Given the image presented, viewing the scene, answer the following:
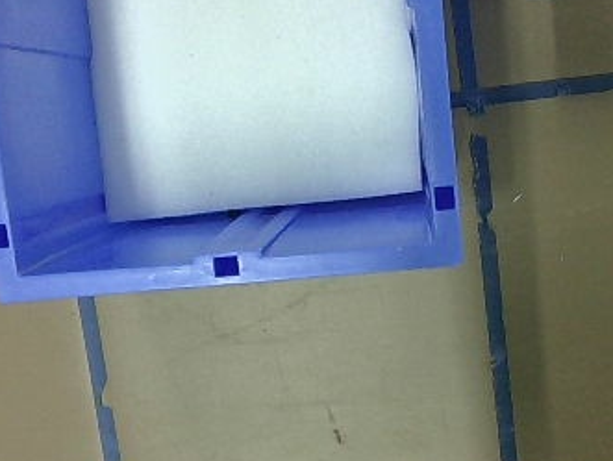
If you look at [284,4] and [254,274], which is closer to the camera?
[254,274]

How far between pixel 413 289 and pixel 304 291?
6.5 centimetres

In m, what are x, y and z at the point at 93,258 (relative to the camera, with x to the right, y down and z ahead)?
(-0.099, 0.013, 0.420)

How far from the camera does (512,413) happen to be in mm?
512

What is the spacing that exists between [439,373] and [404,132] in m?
0.153

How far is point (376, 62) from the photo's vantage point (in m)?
0.454

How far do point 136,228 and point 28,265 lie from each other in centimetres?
8.8

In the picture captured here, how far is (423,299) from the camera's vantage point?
508 millimetres

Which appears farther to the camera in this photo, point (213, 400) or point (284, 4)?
point (213, 400)

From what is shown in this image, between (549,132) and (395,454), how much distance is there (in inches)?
8.55

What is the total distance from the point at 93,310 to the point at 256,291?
100 mm

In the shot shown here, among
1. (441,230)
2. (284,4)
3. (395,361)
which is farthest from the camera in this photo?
(395,361)

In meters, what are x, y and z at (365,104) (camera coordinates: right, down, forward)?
(0.032, -0.068, 0.458)

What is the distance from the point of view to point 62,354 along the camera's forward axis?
54.6 centimetres

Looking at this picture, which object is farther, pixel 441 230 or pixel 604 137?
pixel 604 137

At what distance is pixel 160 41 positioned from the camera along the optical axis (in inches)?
18.38

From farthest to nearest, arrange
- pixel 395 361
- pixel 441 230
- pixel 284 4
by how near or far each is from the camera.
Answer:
1. pixel 395 361
2. pixel 284 4
3. pixel 441 230

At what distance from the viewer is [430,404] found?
1.701ft

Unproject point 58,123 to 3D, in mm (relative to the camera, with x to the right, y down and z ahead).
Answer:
(-121, -53, 439)

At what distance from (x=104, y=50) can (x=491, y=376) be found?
0.945 feet

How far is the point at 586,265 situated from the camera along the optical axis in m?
0.491

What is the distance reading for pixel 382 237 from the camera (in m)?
0.393

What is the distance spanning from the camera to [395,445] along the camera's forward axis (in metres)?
0.526
